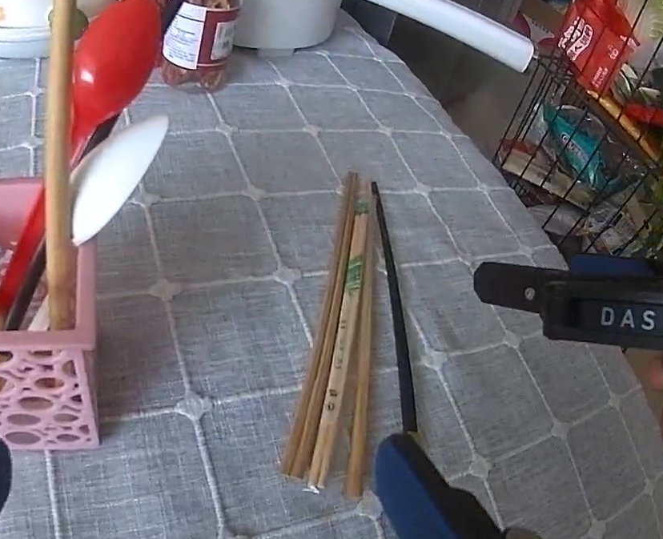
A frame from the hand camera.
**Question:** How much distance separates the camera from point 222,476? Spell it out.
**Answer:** twenty-one centimetres

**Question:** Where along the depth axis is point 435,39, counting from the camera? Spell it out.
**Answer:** eighty-one centimetres

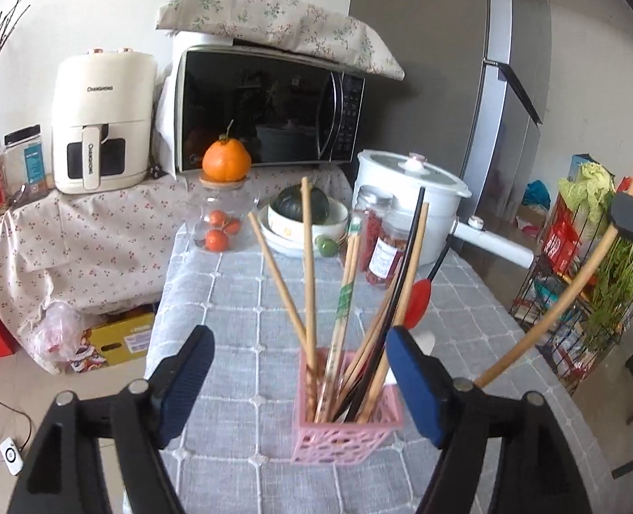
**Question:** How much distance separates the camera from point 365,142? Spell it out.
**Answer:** eighty-eight centimetres

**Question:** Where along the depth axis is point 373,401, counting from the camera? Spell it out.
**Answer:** nineteen centimetres

